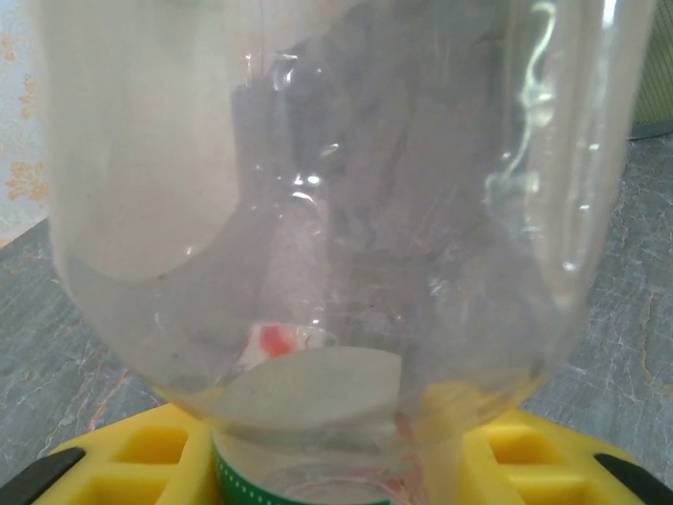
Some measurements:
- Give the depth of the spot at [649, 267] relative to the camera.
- Around 0.290 metres.
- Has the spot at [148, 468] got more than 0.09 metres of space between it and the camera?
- Nope.
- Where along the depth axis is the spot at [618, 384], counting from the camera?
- Around 0.254 metres.
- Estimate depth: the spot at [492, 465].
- Around 0.060 metres.
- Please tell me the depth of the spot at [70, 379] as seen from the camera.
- Around 0.342 metres.
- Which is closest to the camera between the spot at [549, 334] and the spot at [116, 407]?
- The spot at [549, 334].
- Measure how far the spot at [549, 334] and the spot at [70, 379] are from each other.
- Around 0.369 metres.
